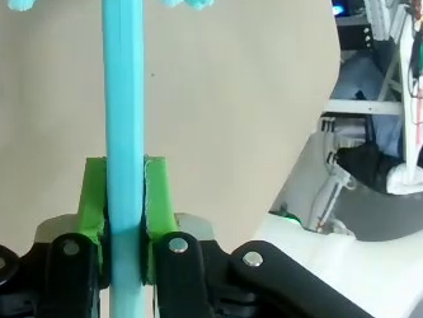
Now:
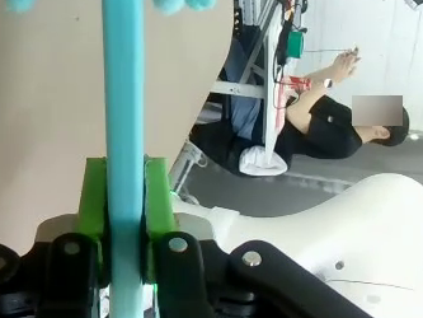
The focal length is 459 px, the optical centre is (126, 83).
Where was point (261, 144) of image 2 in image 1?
[403, 161]
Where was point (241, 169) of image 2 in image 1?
[389, 189]
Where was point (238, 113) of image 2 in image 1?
[381, 132]
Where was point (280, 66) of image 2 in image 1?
[415, 79]
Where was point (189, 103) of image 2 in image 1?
[289, 132]
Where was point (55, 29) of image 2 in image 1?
hidden
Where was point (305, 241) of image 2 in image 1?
[412, 262]
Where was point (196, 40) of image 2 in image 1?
[290, 70]
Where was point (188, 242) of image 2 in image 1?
on the gripper
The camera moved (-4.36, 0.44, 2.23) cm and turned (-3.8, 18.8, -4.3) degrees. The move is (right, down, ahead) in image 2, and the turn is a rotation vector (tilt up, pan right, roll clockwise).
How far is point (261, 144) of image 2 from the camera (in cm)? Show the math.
In image 1: (403, 161)
Lens distortion: too large to triangulate
Depth ≈ 176.1 cm
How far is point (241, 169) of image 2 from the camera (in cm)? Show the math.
In image 1: (389, 189)
Lens distortion: too large to triangulate
Depth ≈ 183.2 cm
